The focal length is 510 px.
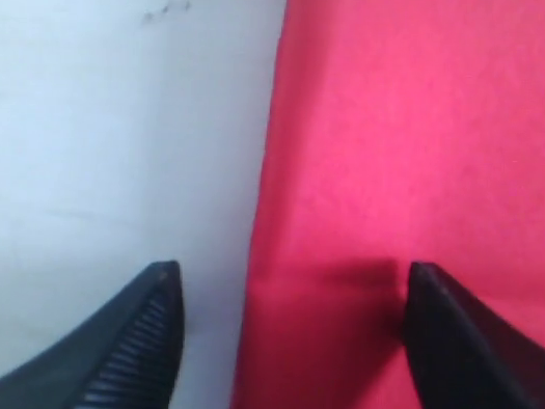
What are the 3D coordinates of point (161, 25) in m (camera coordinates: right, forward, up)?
(-0.028, 0.127, 0.045)

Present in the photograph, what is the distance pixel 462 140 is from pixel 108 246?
0.291 feet

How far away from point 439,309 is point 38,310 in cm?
8.8

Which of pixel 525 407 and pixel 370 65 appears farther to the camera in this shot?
pixel 370 65

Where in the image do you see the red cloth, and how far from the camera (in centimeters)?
(438, 126), 12.2 centimeters

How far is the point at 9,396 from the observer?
0.069 m

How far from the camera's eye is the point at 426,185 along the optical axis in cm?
12.3

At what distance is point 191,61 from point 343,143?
4.4cm

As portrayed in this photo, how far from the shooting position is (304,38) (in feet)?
0.391

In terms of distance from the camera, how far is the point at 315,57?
0.118m

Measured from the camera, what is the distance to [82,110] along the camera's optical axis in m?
0.124

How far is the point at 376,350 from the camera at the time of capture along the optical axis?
12.3 cm

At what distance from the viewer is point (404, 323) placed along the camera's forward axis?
0.123 m

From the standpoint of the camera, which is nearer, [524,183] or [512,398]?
[512,398]

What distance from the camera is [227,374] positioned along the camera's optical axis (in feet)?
0.403

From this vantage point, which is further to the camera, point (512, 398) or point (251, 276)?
point (251, 276)

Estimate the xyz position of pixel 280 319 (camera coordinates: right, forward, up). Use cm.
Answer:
(0.2, 12.0, -2.6)

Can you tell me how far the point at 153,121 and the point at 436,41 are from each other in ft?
0.237
